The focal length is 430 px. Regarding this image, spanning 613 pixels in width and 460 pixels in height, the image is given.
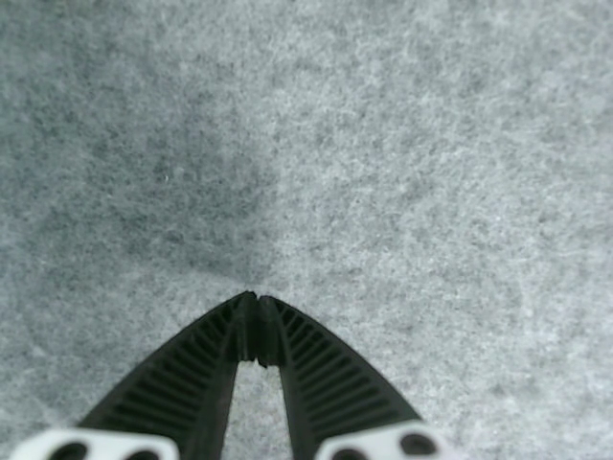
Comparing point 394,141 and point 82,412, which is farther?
point 82,412

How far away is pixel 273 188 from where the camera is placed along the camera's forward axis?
13.0 centimetres

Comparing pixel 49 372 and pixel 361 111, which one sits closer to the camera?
pixel 361 111

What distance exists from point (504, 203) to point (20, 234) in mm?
147

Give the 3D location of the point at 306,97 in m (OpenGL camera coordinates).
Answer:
(0.002, 0.036, -0.124)

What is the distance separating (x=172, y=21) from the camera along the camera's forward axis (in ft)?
0.399

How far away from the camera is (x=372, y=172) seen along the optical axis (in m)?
0.127

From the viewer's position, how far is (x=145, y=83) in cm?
12.5

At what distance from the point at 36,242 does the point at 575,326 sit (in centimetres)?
16.8

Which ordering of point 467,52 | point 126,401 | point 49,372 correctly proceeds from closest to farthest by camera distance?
point 126,401 < point 467,52 < point 49,372

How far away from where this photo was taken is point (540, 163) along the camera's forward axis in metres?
0.124

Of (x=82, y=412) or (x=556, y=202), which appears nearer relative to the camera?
(x=556, y=202)

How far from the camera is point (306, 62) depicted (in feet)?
0.400

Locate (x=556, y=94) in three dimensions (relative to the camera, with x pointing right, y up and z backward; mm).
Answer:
(70, 36, -120)

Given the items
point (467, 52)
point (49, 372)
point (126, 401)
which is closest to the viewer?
point (126, 401)

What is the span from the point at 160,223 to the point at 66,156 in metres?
0.034

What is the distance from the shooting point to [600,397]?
5.45 inches

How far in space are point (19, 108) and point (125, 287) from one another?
2.41 inches

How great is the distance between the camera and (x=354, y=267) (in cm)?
13.4

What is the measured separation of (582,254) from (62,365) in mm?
167

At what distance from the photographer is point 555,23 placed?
0.116m

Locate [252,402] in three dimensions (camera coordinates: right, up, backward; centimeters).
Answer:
(-1.6, -5.9, -14.5)

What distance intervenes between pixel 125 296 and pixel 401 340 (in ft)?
0.291
